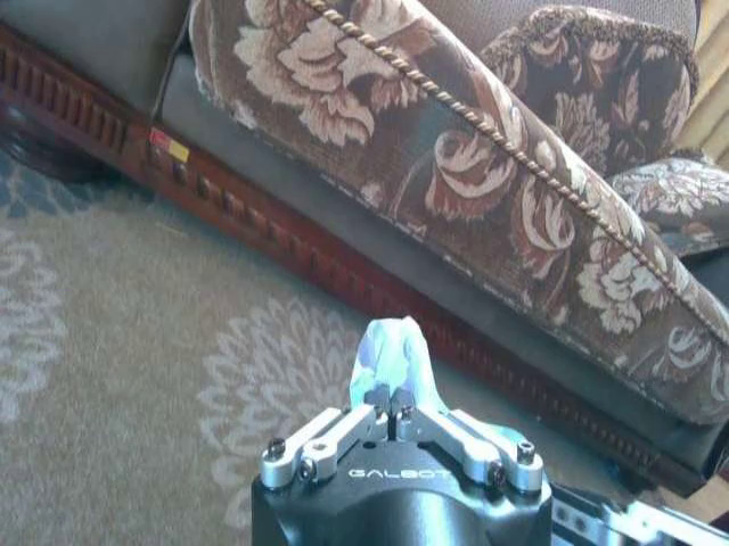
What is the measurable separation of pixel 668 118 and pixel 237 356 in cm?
151.6

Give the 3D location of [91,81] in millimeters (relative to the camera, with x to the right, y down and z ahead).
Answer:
(-398, -209, 523)

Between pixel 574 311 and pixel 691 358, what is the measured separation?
337mm

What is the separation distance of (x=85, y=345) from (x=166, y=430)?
135 mm

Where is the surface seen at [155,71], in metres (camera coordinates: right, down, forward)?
(-0.307, -0.220, 0.525)

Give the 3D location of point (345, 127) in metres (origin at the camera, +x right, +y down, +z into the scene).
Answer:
(-0.034, -0.150, 0.499)

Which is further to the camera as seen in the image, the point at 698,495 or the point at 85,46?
the point at 698,495

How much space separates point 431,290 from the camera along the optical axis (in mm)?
736

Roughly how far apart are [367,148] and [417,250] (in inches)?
8.85

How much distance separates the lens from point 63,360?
45.0 centimetres

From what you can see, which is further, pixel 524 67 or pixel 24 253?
pixel 524 67

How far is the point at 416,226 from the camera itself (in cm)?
57.5

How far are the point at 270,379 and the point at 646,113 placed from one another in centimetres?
138.9

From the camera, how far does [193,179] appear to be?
1.933 feet

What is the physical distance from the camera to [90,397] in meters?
0.444

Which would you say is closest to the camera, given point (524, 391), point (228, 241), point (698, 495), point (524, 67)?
point (228, 241)

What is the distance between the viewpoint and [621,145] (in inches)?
49.22

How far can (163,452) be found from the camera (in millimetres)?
456

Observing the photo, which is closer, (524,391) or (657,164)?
(524,391)

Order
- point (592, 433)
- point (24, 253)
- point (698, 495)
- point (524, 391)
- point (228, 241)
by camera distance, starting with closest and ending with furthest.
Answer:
point (24, 253) < point (228, 241) < point (524, 391) < point (592, 433) < point (698, 495)

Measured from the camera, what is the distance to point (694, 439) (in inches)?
39.92

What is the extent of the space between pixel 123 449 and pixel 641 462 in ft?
4.130

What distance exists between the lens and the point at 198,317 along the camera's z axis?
1.987 feet
